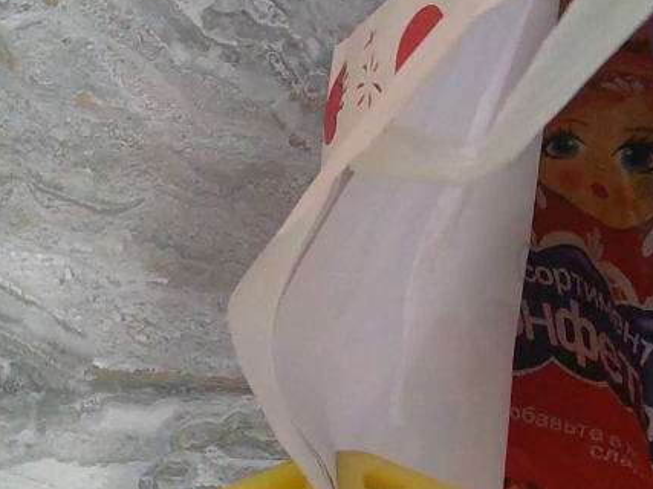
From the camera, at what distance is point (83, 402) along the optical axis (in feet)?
0.93

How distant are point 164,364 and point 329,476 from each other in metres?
0.23

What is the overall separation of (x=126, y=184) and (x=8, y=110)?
0.06 meters

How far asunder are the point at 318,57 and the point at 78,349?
179mm

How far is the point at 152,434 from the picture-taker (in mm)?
290

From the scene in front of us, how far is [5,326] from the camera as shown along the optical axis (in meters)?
0.27

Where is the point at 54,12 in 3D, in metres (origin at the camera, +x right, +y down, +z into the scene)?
(-0.120, -0.102, 0.265)

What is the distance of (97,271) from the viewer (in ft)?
0.91

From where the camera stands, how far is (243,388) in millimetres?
297

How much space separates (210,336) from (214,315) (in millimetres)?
11

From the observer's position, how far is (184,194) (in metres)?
0.28

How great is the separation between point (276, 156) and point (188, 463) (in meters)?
0.16

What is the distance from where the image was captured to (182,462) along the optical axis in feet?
0.96

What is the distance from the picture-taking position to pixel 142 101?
0.28m

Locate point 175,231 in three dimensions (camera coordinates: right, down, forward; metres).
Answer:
(-0.072, -0.006, 0.283)

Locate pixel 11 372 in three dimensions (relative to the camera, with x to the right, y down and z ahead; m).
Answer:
(-0.146, 0.059, 0.274)

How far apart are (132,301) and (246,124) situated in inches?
3.93

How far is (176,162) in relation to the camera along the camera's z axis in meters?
0.28
